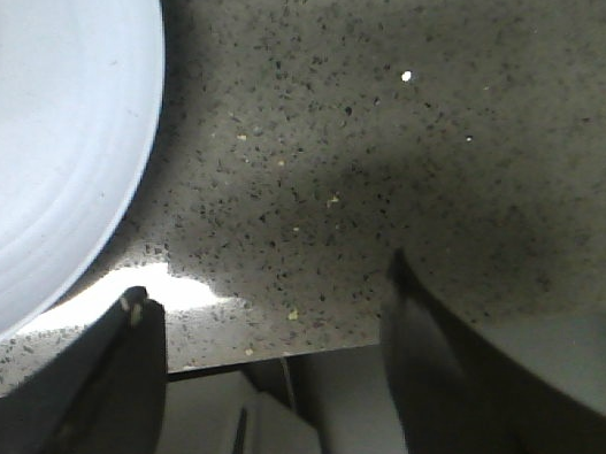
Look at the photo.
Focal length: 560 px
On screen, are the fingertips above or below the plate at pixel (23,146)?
below
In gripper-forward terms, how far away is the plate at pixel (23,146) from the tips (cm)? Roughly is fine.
12 centimetres
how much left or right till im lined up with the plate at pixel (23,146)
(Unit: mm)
left: 98 millimetres
